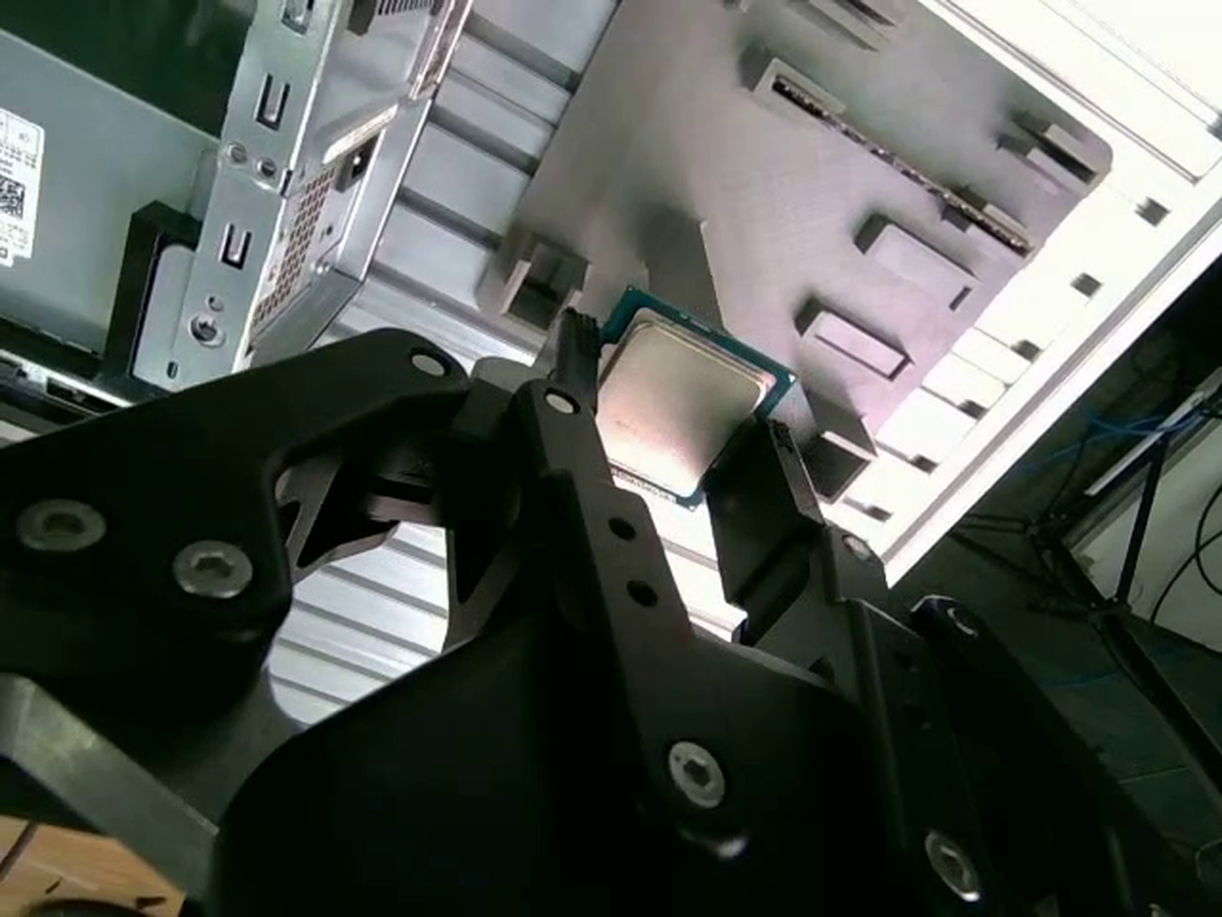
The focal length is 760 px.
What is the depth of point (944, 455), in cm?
42.0
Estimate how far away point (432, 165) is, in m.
0.34
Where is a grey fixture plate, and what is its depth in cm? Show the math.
Location: (663, 132)
Edges: (587, 75), (1004, 284)
Size in the image = sqrt((1004 - 587)^2 + (284 - 75)^2) = 466 px
Real size ≈ 21.5 cm
Distance = focal length * real size / size in the image = 760 * 21.5 / 466 = 35.1 cm
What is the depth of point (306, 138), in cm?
17.4
